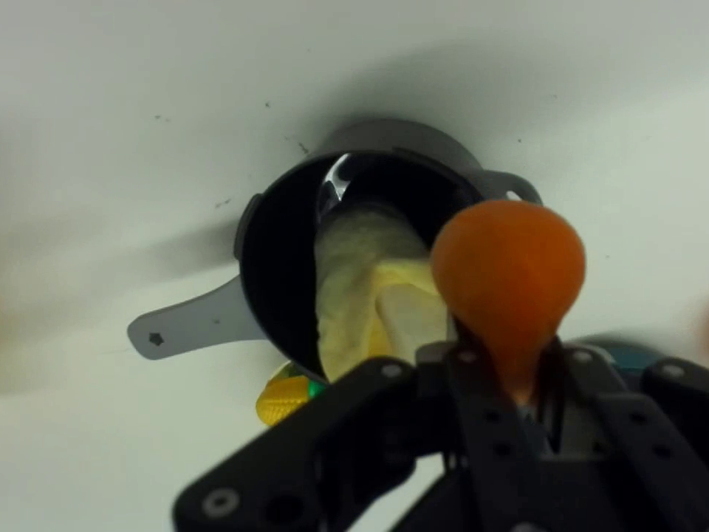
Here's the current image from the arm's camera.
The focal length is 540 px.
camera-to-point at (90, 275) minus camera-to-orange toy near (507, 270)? 20.9 centimetres
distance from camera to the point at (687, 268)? 29.1 centimetres
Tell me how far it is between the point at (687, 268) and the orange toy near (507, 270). 21.7 centimetres
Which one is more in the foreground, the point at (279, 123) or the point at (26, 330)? the point at (279, 123)
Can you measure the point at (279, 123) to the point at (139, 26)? 8.0 centimetres
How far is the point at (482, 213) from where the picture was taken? 14.2 centimetres
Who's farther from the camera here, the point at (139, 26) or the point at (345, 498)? the point at (139, 26)
